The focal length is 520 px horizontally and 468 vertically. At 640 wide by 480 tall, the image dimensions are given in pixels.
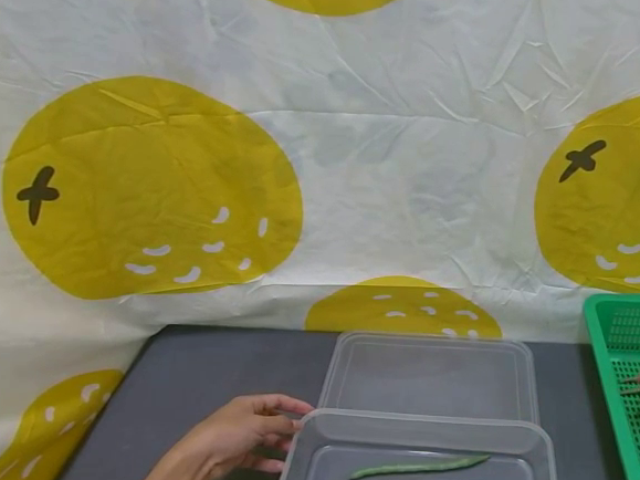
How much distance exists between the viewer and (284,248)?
2.371 ft

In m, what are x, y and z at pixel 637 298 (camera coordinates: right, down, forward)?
(0.428, 0.088, 0.635)

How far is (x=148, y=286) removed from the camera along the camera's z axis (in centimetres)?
76.5

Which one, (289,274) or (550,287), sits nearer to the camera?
(550,287)

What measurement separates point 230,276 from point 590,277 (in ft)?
1.644

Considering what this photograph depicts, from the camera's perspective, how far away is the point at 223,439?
0.517m

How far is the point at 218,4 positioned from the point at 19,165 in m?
0.261

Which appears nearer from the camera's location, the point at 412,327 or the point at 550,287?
the point at 550,287

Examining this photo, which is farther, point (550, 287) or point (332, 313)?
point (332, 313)

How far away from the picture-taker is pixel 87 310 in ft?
2.286

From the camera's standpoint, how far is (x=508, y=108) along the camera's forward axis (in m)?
0.524

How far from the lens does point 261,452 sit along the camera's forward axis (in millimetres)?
592

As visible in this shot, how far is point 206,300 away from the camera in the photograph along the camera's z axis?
78.0cm

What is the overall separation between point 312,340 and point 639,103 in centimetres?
56.9

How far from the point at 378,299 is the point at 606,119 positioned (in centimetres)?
40.6

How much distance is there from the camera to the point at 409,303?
0.745 meters

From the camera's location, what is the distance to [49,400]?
636 millimetres

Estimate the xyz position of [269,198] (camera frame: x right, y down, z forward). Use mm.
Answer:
(-60, -57, 674)

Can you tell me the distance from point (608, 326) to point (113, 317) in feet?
2.201

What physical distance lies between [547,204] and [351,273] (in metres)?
0.286

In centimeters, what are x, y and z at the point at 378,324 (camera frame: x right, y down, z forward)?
(8.9, 14.3, 78.1)
